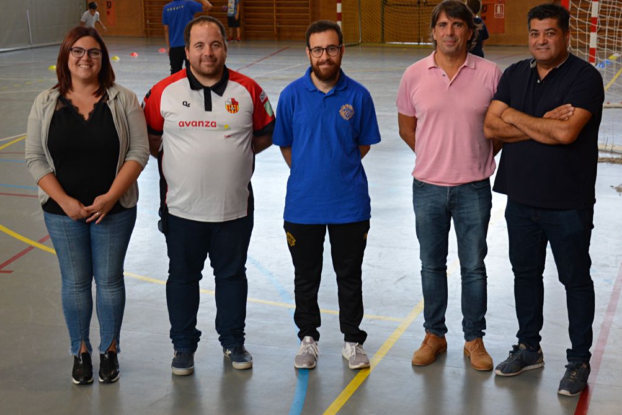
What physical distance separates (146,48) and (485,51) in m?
9.19

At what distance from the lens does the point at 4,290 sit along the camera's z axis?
551cm

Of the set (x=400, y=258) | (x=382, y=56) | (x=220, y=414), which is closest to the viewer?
(x=220, y=414)

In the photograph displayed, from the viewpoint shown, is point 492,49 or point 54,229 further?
point 492,49

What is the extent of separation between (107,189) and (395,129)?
7447 millimetres

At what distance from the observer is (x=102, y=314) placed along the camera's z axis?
417 centimetres

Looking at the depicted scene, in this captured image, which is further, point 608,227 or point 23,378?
point 608,227

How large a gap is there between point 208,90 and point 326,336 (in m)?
1.63

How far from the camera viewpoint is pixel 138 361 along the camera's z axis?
175 inches

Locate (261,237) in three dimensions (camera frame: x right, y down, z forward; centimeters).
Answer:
(-41, 25, 667)

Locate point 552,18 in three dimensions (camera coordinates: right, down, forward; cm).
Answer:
(112, -88, 372)

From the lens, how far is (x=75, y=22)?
2547cm

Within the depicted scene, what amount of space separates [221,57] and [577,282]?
6.75 ft

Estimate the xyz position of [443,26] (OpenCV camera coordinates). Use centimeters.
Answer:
(65, -89, 397)

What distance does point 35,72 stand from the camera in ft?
57.8

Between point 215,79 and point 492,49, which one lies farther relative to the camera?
point 492,49

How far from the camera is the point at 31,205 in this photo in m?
7.60

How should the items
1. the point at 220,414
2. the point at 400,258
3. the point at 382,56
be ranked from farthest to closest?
the point at 382,56
the point at 400,258
the point at 220,414

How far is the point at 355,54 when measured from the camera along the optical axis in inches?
804

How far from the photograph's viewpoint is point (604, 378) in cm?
412

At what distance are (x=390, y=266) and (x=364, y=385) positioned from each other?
1909mm

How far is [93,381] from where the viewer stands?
423cm

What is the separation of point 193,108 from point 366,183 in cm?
95
